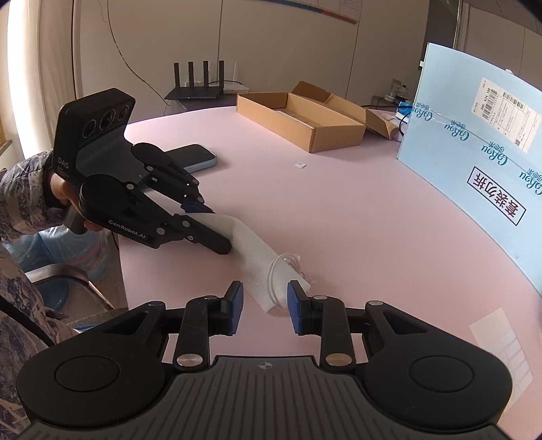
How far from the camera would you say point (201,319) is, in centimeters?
I'd say 8.3 centimeters.
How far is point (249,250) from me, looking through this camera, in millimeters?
Somewhere near 218 millimeters.
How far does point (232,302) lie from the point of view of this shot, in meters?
Around 0.108 meters.
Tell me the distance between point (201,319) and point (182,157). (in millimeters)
That's roughly 331 millimeters.
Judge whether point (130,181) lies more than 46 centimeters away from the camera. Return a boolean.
false
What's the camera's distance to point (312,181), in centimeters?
37.1 centimeters.
